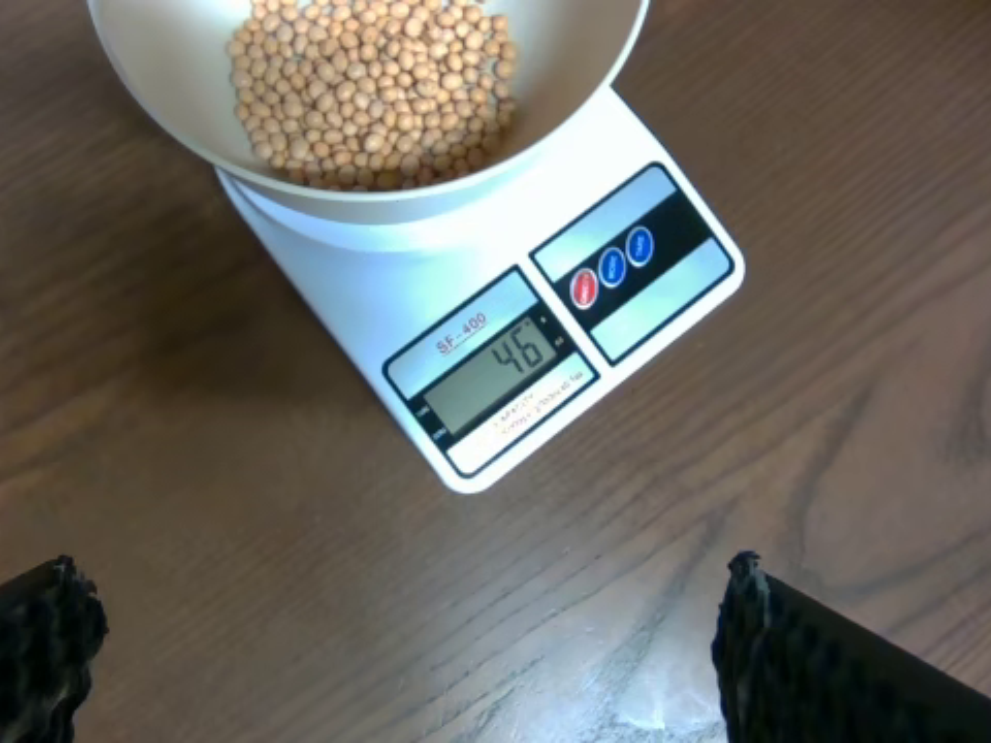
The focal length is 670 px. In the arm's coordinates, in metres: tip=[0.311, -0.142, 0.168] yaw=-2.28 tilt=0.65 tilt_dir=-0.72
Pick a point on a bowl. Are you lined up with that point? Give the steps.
Bowl: at (164, 38)
Spot straight below the gripper: (408, 541)
Offset right in the picture ~ -0.084 m
Offset up in the picture ~ 0.168 m
Picture right, in the arm's axes = (cos(yaw), sin(yaw)) = (cos(-2.28), sin(-2.28)) = (-0.651, -0.759)
Picture up, in the arm's axes = (-sin(yaw), cos(yaw)) = (0.759, -0.651)
Move = offset right * picture right + offset up * picture up = -0.084 * (-0.651, -0.759) + 0.168 * (0.759, -0.651) = (0.182, -0.046) m
New position = tip + move = (0.311, -0.142) + (0.182, -0.046) = (0.493, -0.188) m
Distance to move = sqrt(0.182**2 + (-0.046)**2) = 0.188 m
Lined up (within 0.02 m)? 0.188 >= 0.02, so no
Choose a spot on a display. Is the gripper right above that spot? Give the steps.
Display: at (517, 353)
Spot straight below the gripper: (408, 541)
Offset right in the picture ~ 0.041 m
Offset up in the picture ~ 0.072 m
Picture right, in the arm's axes = (cos(yaw), sin(yaw)) = (cos(-2.28), sin(-2.28)) = (-0.651, -0.759)
Picture up, in the arm's axes = (-sin(yaw), cos(yaw)) = (0.759, -0.651)
Move = offset right * picture right + offset up * picture up = 0.041 * (-0.651, -0.759) + 0.072 * (0.759, -0.651) = (0.028, -0.078) m
New position = tip + move = (0.311, -0.142) + (0.028, -0.078) = (0.339, -0.220) m
Distance to move = sqrt(0.028**2 + (-0.078)**2) = 0.083 m
Lined up (within 0.02 m)? 0.083 >= 0.02, so no
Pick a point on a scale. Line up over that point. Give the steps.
Scale: at (498, 306)
Spot straight below the gripper: (408, 541)
Offset right in the picture ~ 0.034 m
Offset up in the picture ~ 0.090 m
Picture right, in the arm's axes = (cos(yaw), sin(yaw)) = (cos(-2.28), sin(-2.28)) = (-0.651, -0.759)
Picture up, in the arm's axes = (-sin(yaw), cos(yaw)) = (0.759, -0.651)
Move = offset right * picture right + offset up * picture up = 0.034 * (-0.651, -0.759) + 0.090 * (0.759, -0.651) = (0.046, -0.084) m
New position = tip + move = (0.311, -0.142) + (0.046, -0.084) = (0.357, -0.226) m
Distance to move = sqrt(0.046**2 + (-0.084)**2) = 0.096 m
Lined up to begin with (within 0.02 m)? 0.096 >= 0.02, so no
